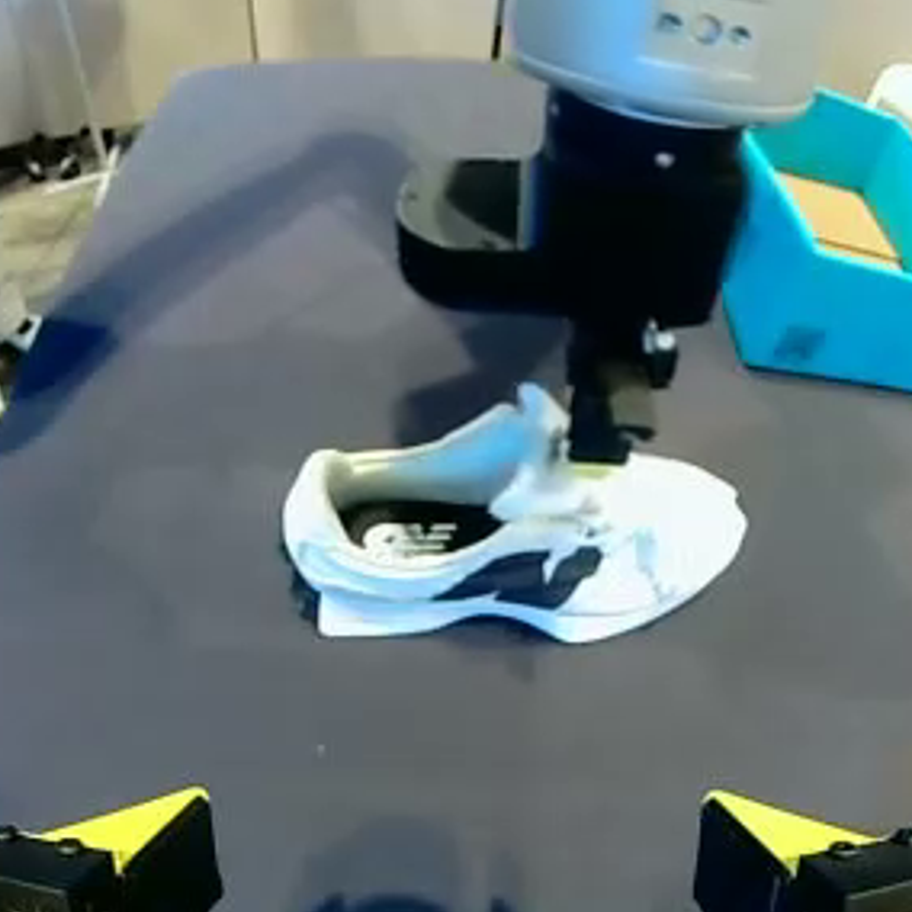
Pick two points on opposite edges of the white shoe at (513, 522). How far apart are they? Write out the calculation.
Actual size ~ 12.7 cm
Endpoints: (511, 616), (517, 401)
Apparent size = sqrt((517 - 511)**2 + (616 - 401)**2) = 215 px
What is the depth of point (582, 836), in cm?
37.8
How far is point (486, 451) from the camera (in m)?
0.382
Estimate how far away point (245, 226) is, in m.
0.582
